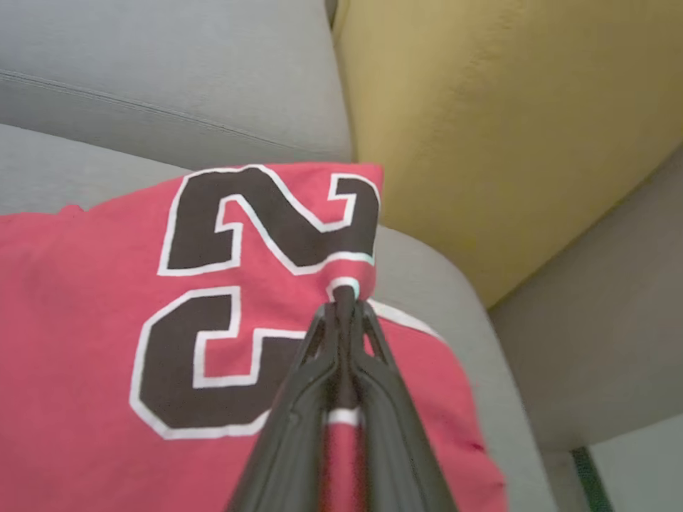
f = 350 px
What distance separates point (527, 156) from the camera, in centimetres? 39.9cm.
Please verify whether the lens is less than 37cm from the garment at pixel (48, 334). Yep.
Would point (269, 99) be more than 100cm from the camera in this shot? Nope.
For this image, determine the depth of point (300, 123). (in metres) 0.494m.
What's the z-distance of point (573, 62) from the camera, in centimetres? 33.3cm.
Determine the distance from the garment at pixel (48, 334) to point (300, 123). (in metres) 0.410m.
